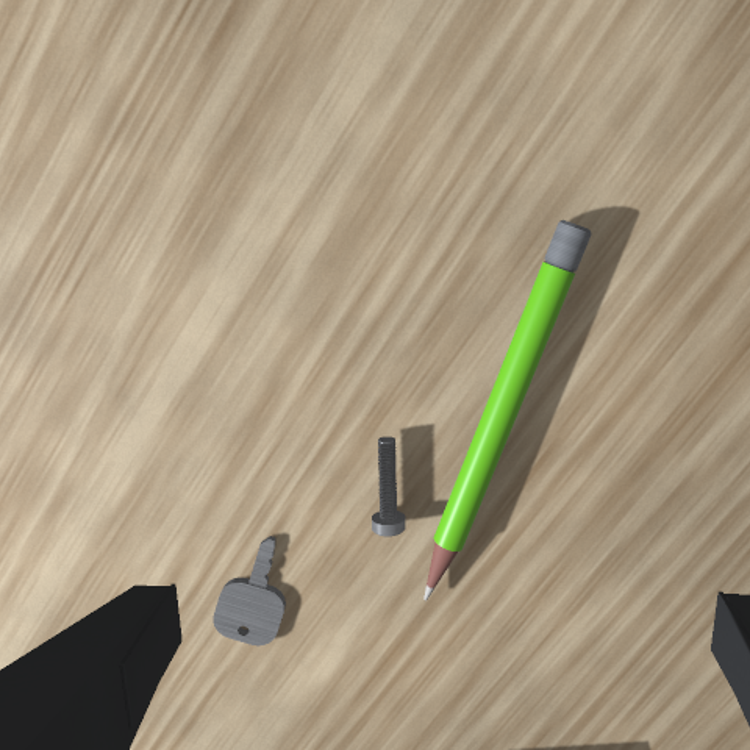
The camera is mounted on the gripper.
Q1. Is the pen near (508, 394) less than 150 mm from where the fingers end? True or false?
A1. True

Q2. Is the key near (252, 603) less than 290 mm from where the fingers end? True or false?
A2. True

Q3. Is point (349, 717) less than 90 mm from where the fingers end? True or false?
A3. False

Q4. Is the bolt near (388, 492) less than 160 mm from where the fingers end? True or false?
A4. True

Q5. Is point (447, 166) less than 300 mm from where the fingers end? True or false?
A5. True

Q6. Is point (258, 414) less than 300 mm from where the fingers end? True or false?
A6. True

